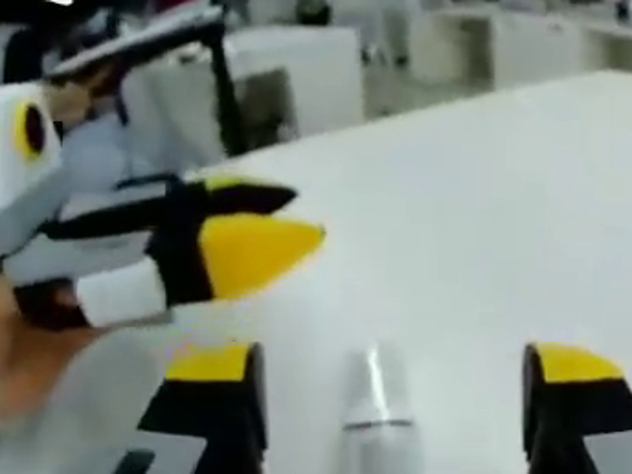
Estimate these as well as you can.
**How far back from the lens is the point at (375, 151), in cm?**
42.7 cm

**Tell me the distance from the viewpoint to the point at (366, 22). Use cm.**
378.0 cm

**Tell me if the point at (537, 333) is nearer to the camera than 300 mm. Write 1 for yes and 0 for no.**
1

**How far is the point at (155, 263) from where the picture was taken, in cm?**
13.1 cm

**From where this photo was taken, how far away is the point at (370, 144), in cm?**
45.1 cm

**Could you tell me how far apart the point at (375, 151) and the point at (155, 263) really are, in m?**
0.338 m

